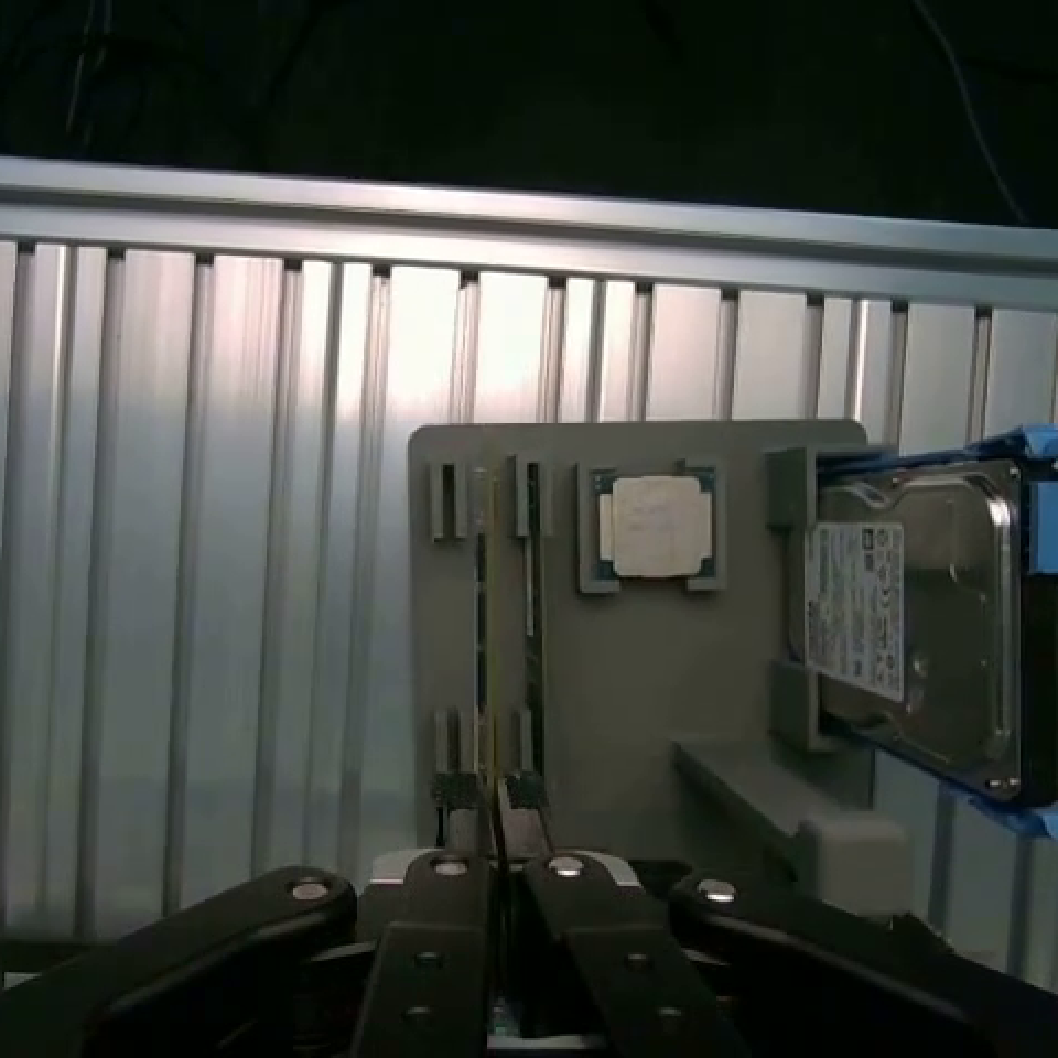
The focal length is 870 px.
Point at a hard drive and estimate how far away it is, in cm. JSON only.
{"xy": [942, 638], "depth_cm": 27.3}
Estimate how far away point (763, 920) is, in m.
0.10
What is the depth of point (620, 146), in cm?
121.1
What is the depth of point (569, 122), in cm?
120.6
